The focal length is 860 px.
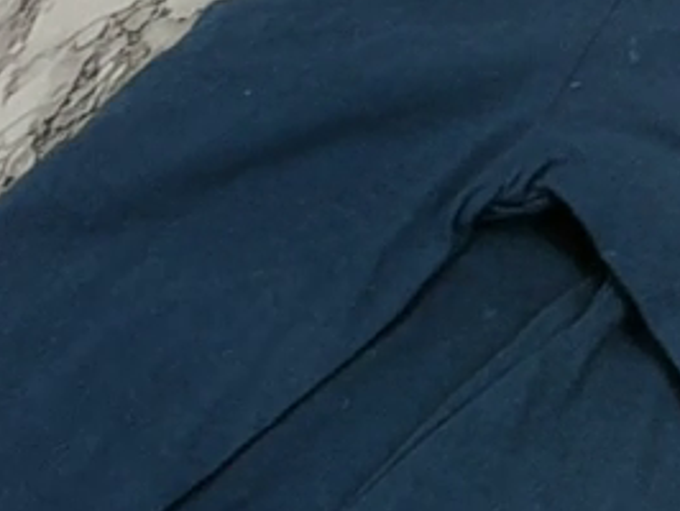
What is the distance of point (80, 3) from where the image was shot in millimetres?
297

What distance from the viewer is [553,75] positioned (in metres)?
0.238

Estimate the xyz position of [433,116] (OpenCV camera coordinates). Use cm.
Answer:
(2.6, -3.9, 23.8)

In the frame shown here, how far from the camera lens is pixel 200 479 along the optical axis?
0.689 feet

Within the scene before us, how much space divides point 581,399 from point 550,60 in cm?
10.0

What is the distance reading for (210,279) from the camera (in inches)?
9.15

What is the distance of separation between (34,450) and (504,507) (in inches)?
4.94

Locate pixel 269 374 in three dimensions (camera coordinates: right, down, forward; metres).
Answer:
(-0.018, 0.030, 0.219)

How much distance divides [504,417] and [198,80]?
0.439 feet

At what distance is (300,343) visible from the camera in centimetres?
22.1

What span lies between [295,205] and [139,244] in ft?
0.151

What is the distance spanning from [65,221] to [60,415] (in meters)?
0.058

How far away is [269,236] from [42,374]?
75 millimetres

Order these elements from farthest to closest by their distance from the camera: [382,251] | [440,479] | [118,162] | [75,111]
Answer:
[75,111]
[118,162]
[382,251]
[440,479]

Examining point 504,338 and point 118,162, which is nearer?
point 504,338

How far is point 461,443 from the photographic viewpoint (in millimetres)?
203

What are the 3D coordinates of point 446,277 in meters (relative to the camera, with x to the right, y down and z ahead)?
(0.027, 0.006, 0.220)

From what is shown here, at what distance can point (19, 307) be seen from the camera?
240 mm

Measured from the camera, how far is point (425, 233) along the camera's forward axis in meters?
0.223

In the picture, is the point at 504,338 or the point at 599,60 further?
the point at 599,60

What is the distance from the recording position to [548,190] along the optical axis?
215mm

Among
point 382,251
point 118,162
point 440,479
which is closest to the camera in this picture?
point 440,479

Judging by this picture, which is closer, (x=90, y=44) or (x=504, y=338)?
(x=504, y=338)
